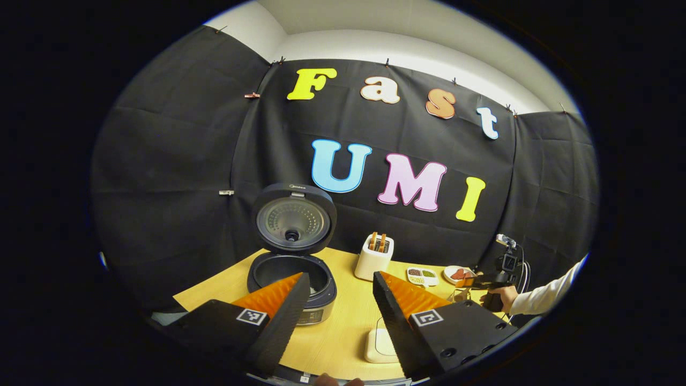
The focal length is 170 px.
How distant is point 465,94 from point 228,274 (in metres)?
1.649

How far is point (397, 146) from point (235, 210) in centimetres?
108.2

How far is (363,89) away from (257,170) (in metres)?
0.895

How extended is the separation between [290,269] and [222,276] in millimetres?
269

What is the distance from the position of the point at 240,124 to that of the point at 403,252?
1384 millimetres

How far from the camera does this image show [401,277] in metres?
0.691

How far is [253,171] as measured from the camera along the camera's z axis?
99.7cm

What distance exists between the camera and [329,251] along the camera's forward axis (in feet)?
2.948

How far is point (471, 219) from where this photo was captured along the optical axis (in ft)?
2.831

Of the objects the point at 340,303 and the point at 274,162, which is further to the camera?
the point at 274,162

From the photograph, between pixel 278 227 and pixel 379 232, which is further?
pixel 379 232

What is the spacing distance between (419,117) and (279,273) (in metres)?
1.085

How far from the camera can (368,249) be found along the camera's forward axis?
2.169ft

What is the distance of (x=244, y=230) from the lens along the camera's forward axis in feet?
3.201

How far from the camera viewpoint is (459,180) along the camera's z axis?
2.786ft

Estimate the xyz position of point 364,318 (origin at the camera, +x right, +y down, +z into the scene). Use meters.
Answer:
(0.052, 0.429, 0.408)

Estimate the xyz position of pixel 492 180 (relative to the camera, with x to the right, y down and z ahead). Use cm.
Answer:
(92.3, -11.4, 80.3)

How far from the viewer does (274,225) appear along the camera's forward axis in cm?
45.5

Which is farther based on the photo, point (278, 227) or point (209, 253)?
point (209, 253)

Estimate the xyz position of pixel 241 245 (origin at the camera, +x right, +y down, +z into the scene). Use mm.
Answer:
(-697, 363, 950)

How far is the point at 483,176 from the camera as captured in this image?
81.6 cm
